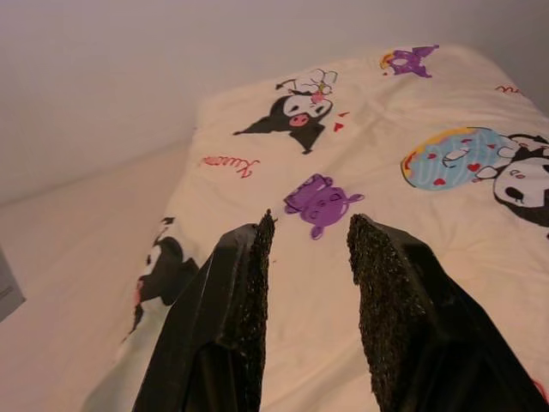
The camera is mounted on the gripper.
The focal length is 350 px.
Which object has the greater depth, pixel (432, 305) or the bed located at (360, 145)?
the bed located at (360, 145)
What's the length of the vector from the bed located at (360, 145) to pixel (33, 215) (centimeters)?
84.9 centimetres
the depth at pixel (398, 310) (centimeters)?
7.1 centimetres
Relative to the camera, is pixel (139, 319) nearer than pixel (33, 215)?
yes
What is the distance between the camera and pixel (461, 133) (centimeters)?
50.6 centimetres
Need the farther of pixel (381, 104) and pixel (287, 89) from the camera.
pixel (287, 89)
